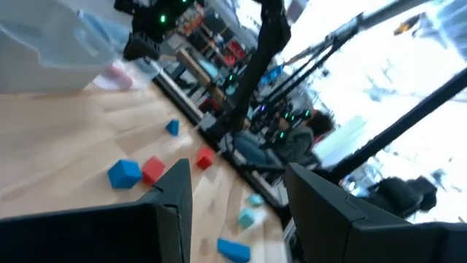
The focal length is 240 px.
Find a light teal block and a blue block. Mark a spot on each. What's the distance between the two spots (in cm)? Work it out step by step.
Light teal block: at (246, 214), depth ~ 54.8 cm
Blue block: at (125, 175), depth ~ 32.2 cm
Offset across the image ~ 22.0 cm
Depth offset = 54.8 - 32.2 = 22.6 cm
Distance = sqrt(offset across the image**2 + depth offset**2) = sqrt(22.0**2 + 22.6**2) = 31.5 cm
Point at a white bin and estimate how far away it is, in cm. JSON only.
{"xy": [55, 55], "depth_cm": 41.4}
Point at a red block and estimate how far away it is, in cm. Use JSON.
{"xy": [153, 167], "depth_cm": 40.4}
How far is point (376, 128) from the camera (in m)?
3.456
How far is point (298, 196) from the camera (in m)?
0.090
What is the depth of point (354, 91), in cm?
351.1
